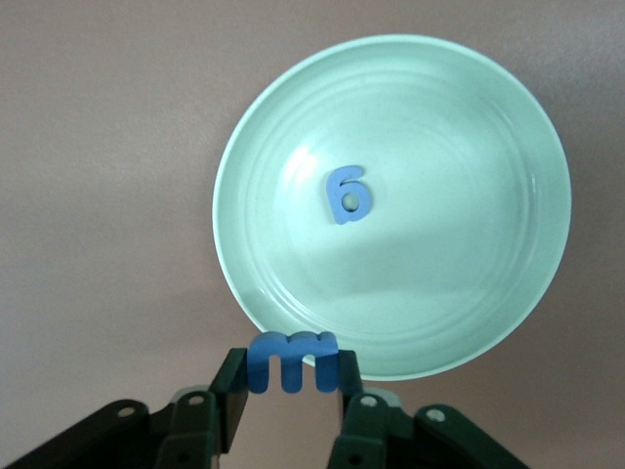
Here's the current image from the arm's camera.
The z-distance from the camera to the small blue m-shaped letter at (294, 361) is 15.2 cm.
The z-distance from the camera to the blue e-like lowercase letter at (349, 191) is 22.7 cm.
The z-distance from the camera to the green plate at (459, 195) is 22.7 cm.
